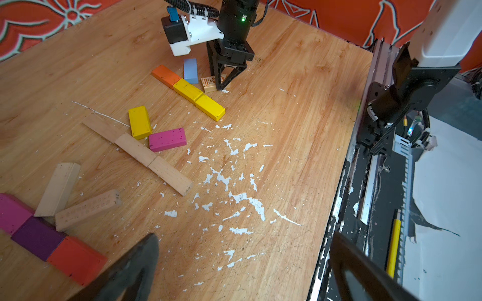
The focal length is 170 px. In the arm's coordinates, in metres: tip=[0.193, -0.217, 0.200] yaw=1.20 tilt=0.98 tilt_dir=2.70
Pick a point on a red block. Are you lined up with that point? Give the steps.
Red block: pixel (81, 262)
Spot straight below the gripper: (232, 243)
Offset right in the image ≈ -0.194 m
Offset up in the image ≈ -0.020 m
Image right, in the arm's axes = (cos(yaw), sin(yaw)) = (cos(1.20), sin(1.20)) = (0.362, 0.932)
Image up, in the arm's axes = (-sin(yaw), cos(yaw)) = (-0.932, 0.362)
Move = offset right × image right + offset up × image up = -0.194 × (0.362, 0.932) + (-0.020) × (-0.932, 0.362) = (-0.052, -0.188) m
Target = tip + move = (0.193, -0.217) + (-0.052, -0.188) = (0.141, -0.405) m
Distance to move = √((-0.052)² + (-0.188)²) = 0.195 m
Lined up (within 0.02 m)? 0.195 ≥ 0.02, so no
